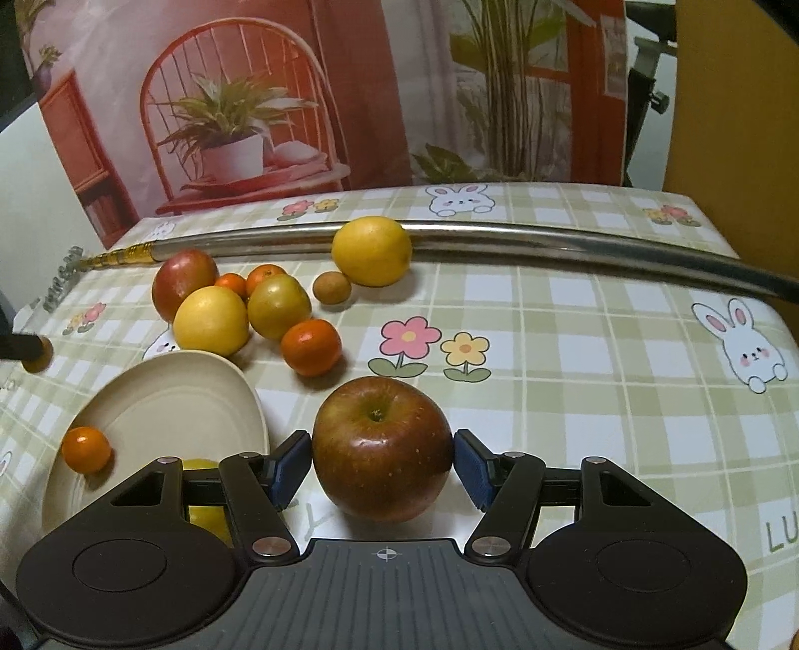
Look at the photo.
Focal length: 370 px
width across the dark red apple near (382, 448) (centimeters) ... 5.2
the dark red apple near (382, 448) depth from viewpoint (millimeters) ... 119
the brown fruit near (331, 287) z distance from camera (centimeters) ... 27.5
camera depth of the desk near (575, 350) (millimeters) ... 217
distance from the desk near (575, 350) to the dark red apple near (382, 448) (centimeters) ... 16.0
